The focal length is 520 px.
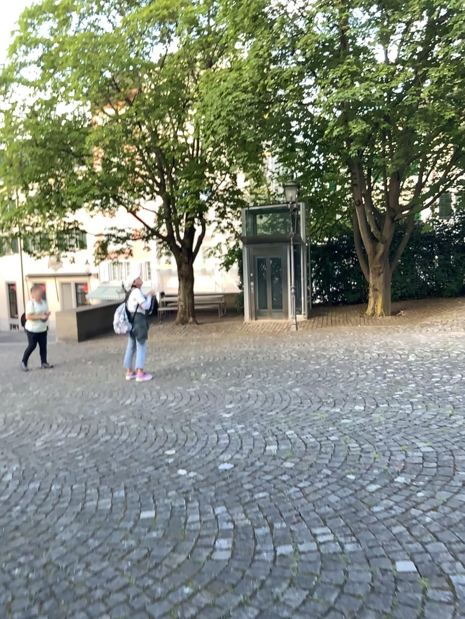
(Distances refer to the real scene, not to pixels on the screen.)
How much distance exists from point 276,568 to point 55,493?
1811mm

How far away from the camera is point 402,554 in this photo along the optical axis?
233 centimetres

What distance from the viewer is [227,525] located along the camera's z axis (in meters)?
2.76

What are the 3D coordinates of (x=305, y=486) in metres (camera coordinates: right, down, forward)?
(0.45, 1.11, 3.14)

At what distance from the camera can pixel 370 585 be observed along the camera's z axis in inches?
83.7

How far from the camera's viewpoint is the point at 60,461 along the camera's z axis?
4129mm

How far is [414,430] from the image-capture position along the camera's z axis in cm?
394

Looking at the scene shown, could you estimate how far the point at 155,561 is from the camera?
8.15 feet

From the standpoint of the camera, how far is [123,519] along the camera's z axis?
2.96 m

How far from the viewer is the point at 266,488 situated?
10.4 ft

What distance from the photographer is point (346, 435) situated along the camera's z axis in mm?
3990

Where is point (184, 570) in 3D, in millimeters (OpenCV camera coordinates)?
(-217, 1228, 2373)

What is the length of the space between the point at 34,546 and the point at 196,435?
6.06ft

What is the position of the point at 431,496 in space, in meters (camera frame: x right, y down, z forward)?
(1.09, 1.06, 2.84)
